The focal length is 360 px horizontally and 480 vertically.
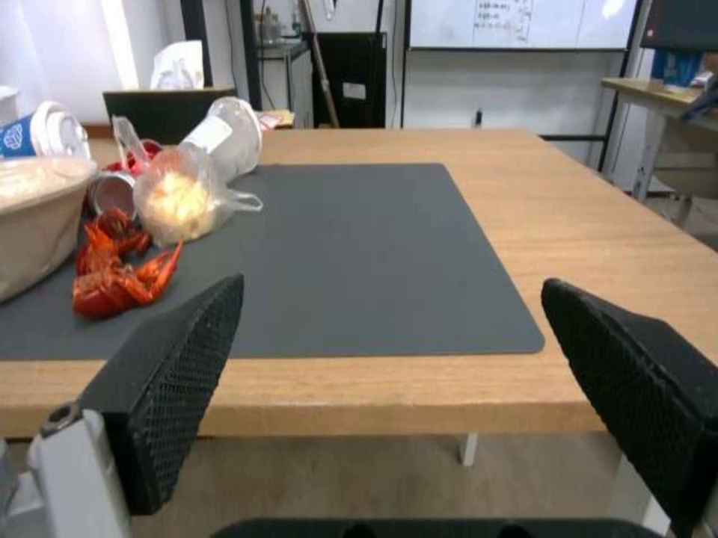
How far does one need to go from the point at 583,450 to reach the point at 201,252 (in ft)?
3.801

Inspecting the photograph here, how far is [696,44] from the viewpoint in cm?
100.1

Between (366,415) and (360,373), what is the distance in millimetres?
23

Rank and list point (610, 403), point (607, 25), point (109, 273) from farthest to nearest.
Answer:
point (607, 25), point (109, 273), point (610, 403)

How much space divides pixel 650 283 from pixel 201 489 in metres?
1.062

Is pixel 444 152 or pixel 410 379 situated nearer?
pixel 410 379

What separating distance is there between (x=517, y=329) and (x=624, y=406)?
7.28 inches

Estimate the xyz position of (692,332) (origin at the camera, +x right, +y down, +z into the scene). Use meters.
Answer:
(0.233, 0.033, 0.256)

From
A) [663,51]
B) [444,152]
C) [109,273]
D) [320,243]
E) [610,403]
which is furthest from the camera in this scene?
[663,51]

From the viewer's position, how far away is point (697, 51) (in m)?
1.009

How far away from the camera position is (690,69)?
1048 millimetres

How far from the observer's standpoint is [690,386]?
0.071 m

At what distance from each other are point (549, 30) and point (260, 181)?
249.3cm

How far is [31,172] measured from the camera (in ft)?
1.193

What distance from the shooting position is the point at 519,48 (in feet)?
7.751

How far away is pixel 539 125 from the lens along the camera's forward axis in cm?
283.2

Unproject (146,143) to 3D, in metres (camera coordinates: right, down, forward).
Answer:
(-0.286, -0.127, 0.482)

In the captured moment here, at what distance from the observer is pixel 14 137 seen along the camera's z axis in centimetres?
46.4

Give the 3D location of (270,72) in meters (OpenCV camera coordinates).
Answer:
(-0.423, -0.690, 1.688)

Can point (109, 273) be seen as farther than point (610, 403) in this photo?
Yes

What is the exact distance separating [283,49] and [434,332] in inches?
65.83

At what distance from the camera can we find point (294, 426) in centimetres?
22.1

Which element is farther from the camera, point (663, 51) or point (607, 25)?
point (607, 25)
